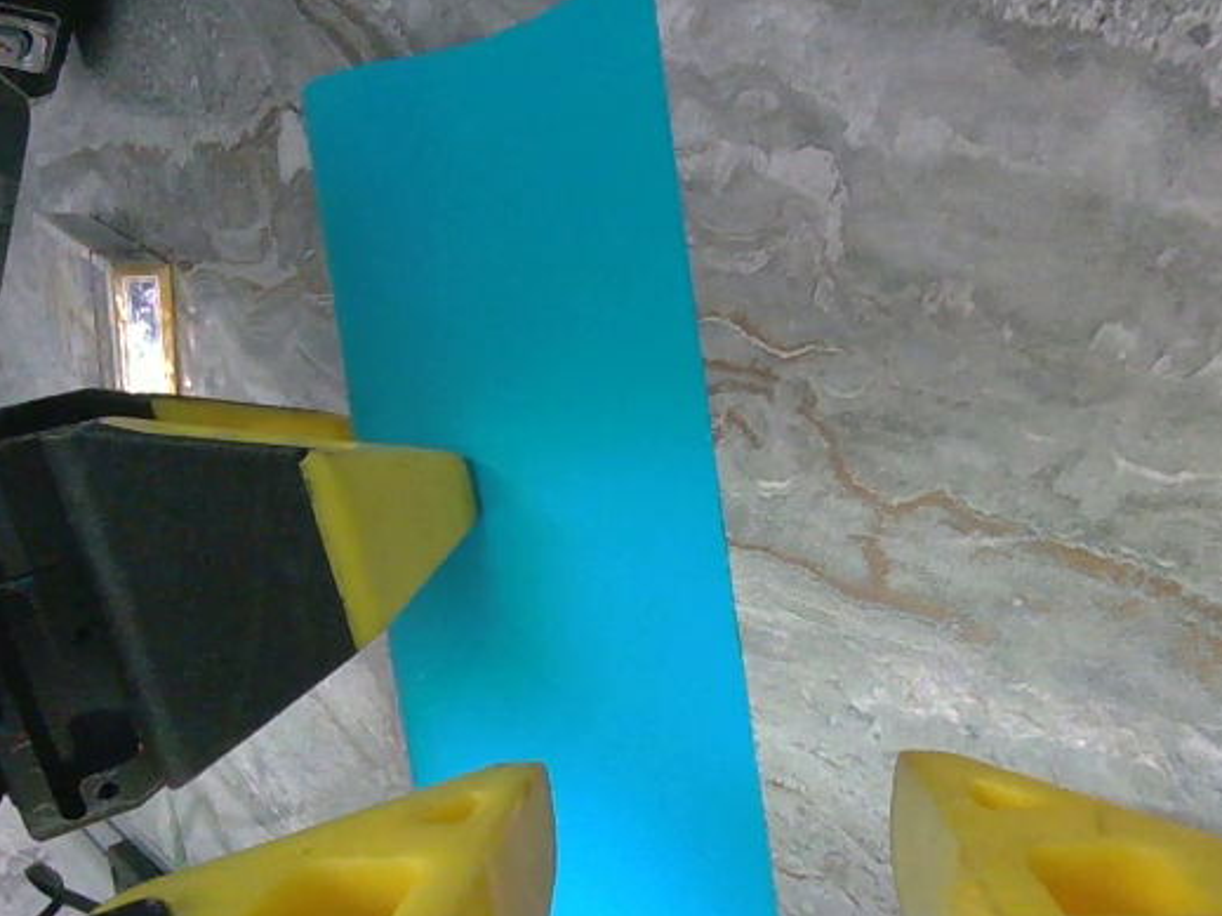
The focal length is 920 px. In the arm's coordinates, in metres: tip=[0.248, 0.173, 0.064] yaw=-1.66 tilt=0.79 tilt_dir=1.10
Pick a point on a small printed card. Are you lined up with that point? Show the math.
Small printed card: at (144, 321)
Where the gripper would land if lowered straight down: (970, 653)
Error right in the picture ≈ -0.299 m
Error up in the picture ≈ 0.046 m
Picture right, in the arm's axes = (cos(yaw), sin(yaw)) = (cos(-1.66), sin(-1.66)) = (-0.089, -0.996)
Picture up, in the arm's axes = (-sin(yaw), cos(yaw)) = (0.996, -0.089)
Move = error right × picture right + error up × picture up = -0.299 × (-0.089, -0.996) + 0.046 × (0.996, -0.089) = (0.072, 0.294) m
New position = tip + move = (0.248, 0.173) + (0.072, 0.294) = (0.320, 0.467) m
Length of the move = √(0.072² + 0.294²) = 0.303 m
Lined up (within 0.02 m)? 0.303 ≥ 0.02, so no
